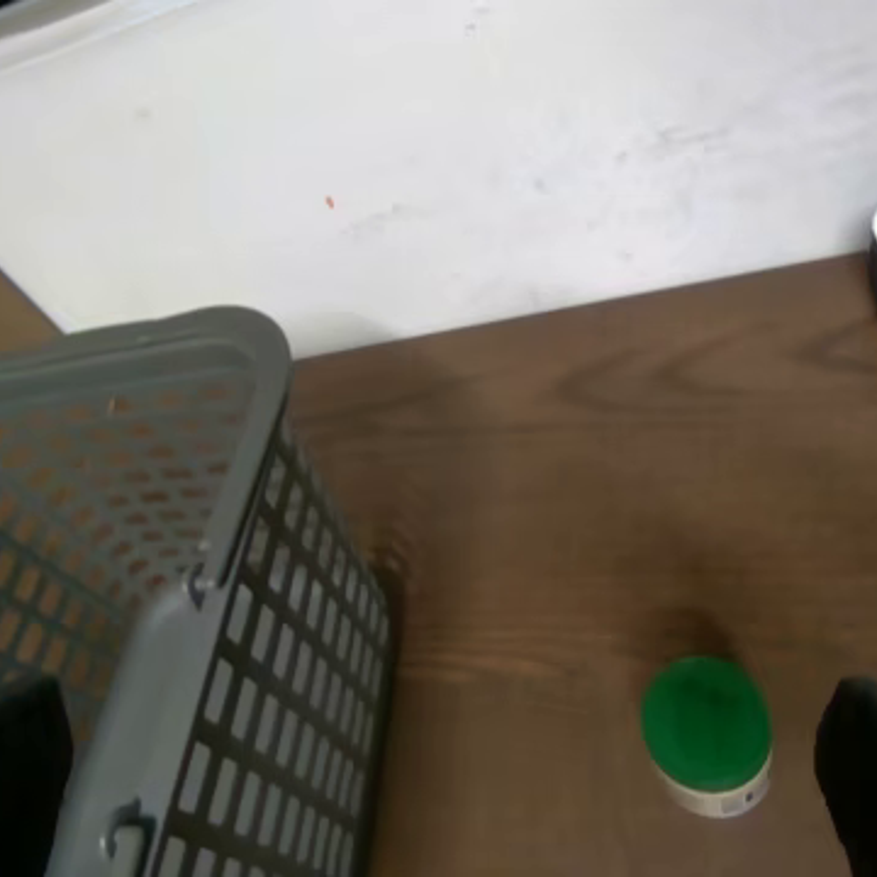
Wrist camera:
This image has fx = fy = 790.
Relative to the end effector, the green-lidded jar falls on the right.
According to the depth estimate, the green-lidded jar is 41.6 cm from the camera.
